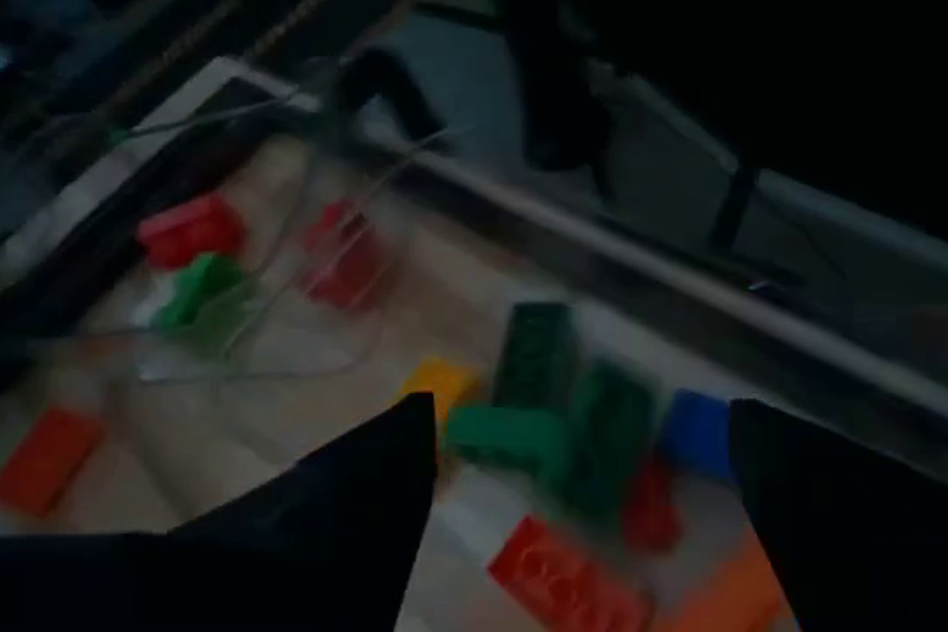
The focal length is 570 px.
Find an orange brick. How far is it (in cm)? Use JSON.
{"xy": [50, 455], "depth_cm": 36.5}
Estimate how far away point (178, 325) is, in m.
0.372
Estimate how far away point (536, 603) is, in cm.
23.6
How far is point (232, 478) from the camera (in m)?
0.337
